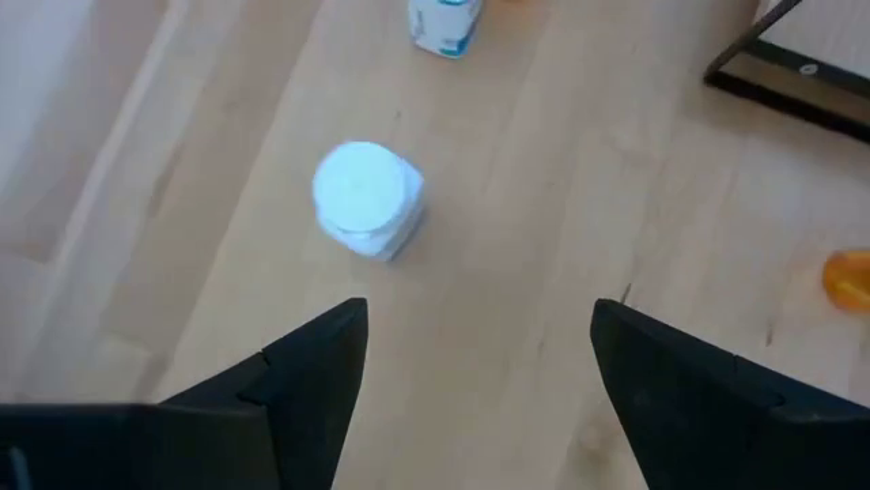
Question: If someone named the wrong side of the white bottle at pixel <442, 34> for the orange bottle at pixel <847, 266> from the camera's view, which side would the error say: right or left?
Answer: Left

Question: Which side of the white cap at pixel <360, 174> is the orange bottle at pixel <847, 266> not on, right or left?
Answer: Left

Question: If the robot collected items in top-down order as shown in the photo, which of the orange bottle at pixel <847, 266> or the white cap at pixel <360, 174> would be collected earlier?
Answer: The white cap

